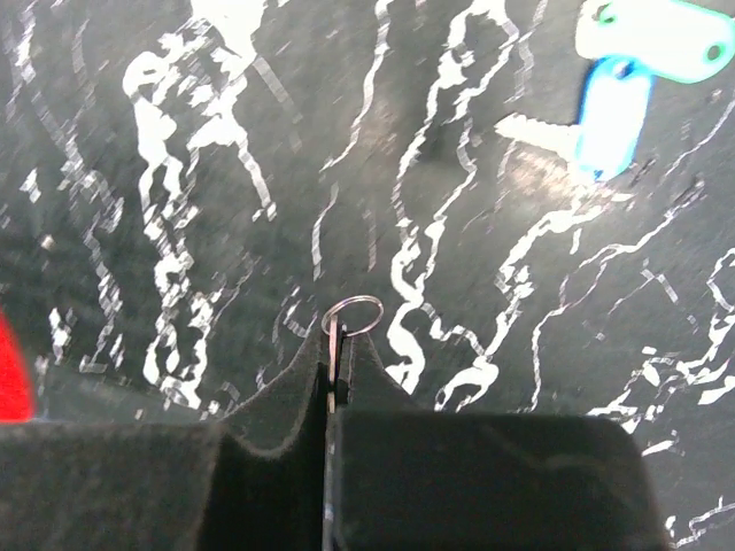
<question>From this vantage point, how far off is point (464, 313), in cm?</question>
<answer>25.6</answer>
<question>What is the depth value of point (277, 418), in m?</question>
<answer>0.079</answer>
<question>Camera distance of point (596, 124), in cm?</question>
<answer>19.3</answer>
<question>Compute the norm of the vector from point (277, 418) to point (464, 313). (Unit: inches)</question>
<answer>7.4</answer>
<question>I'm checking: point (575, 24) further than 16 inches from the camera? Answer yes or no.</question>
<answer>No</answer>
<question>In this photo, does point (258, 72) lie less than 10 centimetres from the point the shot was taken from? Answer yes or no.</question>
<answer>No</answer>
